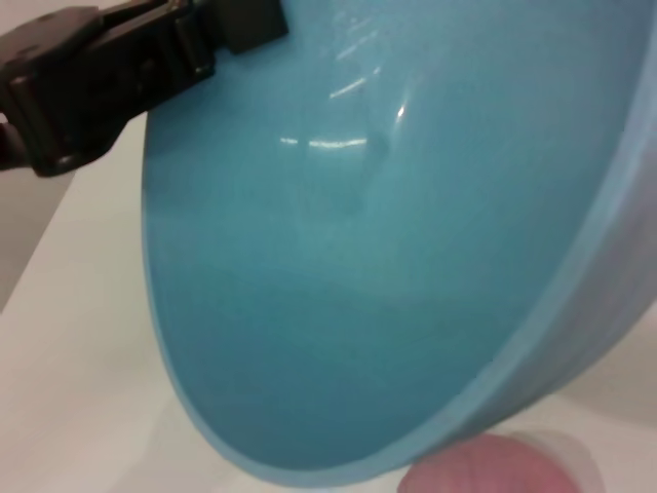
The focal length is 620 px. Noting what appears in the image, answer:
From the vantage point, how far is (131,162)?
0.61 m

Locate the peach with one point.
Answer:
(488, 467)

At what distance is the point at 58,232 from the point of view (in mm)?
655

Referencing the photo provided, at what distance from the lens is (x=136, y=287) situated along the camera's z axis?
52.6 cm

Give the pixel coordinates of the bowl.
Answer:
(411, 236)
